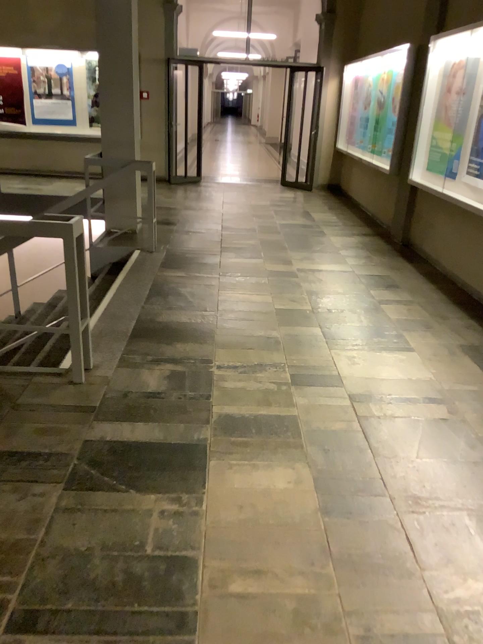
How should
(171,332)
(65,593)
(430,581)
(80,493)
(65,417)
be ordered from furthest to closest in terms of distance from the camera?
(171,332) → (65,417) → (80,493) → (430,581) → (65,593)

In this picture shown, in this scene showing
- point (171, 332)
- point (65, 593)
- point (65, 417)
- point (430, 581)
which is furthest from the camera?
point (171, 332)

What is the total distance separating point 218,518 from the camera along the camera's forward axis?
2.06m

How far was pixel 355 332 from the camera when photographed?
3854mm

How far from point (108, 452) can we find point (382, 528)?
1.22m

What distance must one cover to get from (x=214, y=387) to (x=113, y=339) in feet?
2.95

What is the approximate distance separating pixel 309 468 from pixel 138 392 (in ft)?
3.46

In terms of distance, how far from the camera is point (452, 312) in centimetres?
440

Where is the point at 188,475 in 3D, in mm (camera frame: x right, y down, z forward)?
(-223, 691, 2291)

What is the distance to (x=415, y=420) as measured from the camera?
9.18 ft

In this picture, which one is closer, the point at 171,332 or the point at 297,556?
the point at 297,556

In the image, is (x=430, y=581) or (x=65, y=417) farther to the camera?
(x=65, y=417)

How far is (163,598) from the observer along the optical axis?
67.5 inches

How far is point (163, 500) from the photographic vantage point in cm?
213

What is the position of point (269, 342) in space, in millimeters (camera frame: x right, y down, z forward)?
(194, 184, 3609)

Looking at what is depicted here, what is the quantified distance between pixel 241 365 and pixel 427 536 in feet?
5.05

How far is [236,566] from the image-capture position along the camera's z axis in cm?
184

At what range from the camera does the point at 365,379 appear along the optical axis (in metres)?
3.19

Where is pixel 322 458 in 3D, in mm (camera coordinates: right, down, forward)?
(375, 657, 2445)

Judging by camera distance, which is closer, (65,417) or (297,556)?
(297,556)

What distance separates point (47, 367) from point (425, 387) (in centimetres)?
246

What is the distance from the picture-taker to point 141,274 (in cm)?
487

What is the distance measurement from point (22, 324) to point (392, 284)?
10.9ft
